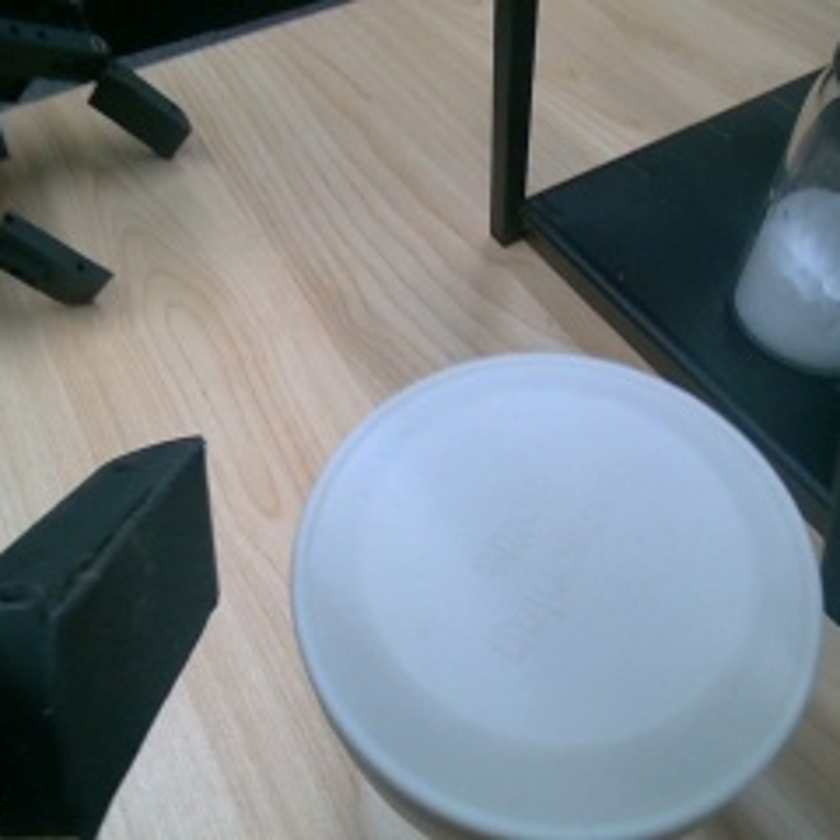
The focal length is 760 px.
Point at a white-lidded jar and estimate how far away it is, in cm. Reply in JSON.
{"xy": [558, 586], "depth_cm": 7.3}
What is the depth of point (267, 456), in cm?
23.7
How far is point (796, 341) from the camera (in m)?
0.23
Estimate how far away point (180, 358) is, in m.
0.26
